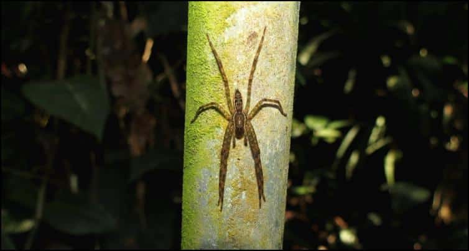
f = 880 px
Input: What's the brown spider @ column 239, row 124's width?
Output: ~1.7in.
Input: Is the brown spider @ column 239, row 124 or is the dark leaf @ column 73, row 101 the farther one from the camera?
Output: The dark leaf.
Input: How long would the brown spider @ column 239, row 124 be if I held it up to a ruler?
Output: ~3.1in.
